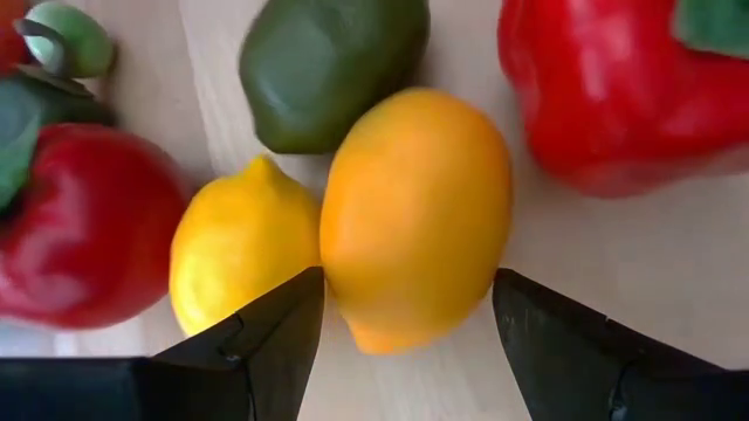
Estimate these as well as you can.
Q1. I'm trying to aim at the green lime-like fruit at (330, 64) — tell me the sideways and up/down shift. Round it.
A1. The move is 0.02 m to the left and 0.06 m up.

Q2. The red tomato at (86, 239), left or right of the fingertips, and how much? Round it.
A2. It comes to 0.09 m to the left.

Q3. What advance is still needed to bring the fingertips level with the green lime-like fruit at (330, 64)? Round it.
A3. About 0.03 m, forward only.

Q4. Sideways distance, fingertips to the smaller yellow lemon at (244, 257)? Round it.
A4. 0.05 m to the left, approximately.

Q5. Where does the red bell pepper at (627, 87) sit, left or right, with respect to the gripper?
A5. Right, I think.

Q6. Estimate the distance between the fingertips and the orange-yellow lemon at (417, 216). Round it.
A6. approx 0.03 m

